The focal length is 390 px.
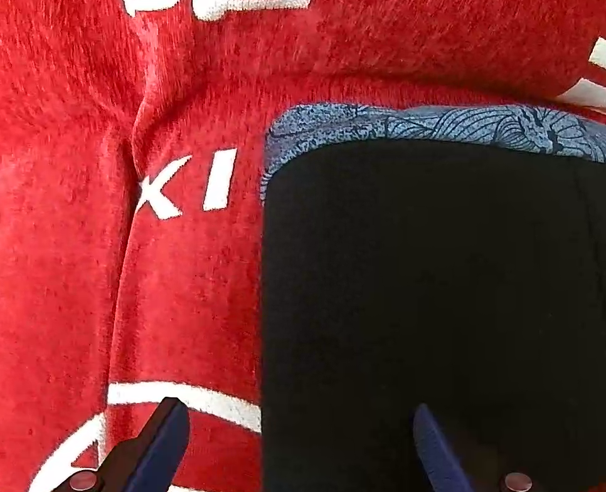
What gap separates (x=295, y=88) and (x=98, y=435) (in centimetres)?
26.8

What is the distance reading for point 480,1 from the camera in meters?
0.18

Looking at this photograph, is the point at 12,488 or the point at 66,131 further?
the point at 66,131

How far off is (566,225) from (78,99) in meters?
0.31

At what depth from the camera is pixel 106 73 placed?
0.23 m

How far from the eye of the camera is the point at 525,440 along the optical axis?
0.355 feet

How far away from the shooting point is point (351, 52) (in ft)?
0.76

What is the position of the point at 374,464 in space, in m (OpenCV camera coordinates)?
(0.024, 0.070, 0.109)

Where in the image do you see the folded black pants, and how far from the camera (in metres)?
[473,338], 0.127 metres

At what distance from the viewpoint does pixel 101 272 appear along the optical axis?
0.765ft

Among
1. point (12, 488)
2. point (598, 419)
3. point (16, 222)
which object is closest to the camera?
point (598, 419)

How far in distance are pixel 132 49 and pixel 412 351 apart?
0.837 ft

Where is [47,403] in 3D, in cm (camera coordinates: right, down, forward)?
(-15.8, 9.1, 18.6)

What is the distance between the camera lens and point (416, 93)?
271mm

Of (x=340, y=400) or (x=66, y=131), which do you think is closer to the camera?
(x=340, y=400)

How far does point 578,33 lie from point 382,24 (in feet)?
0.47

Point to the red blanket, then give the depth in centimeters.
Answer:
[15,125], 24.2 centimeters

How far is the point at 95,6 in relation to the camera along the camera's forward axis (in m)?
0.19

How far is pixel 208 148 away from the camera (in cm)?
26.4
